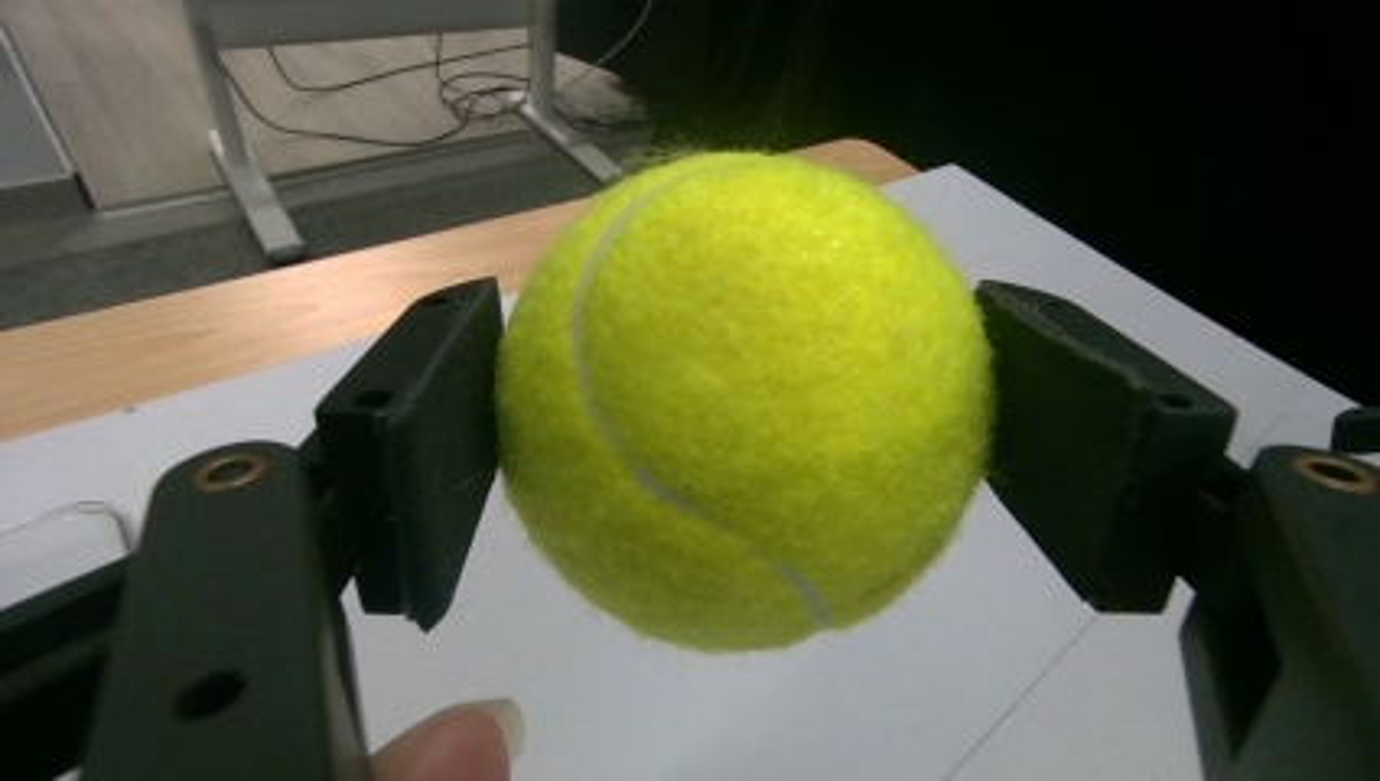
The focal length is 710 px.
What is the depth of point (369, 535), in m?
0.08
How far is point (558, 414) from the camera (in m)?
0.09
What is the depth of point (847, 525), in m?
0.09
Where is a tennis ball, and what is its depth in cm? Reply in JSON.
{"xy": [743, 362], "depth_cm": 8.5}
